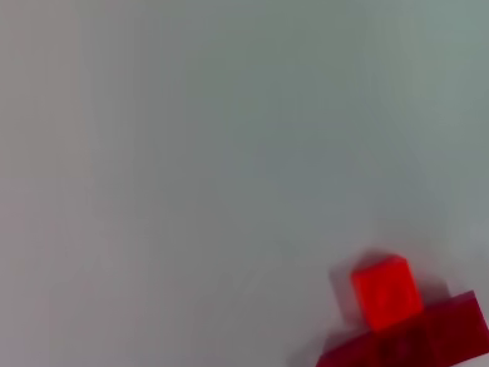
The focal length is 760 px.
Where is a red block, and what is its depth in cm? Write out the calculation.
Location: (389, 297)
Edges: (376, 265), (398, 321)
Size in pixels = √((398 − 376)² + (321 − 265)²) = 60 px
Physical size ≈ 1.6 cm
Depth = focal length × physical size / size in pixels = 760 × 1.6 / 60 = 20.3 cm
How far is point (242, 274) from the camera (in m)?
0.212
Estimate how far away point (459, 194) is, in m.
0.226
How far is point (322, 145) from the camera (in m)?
0.219
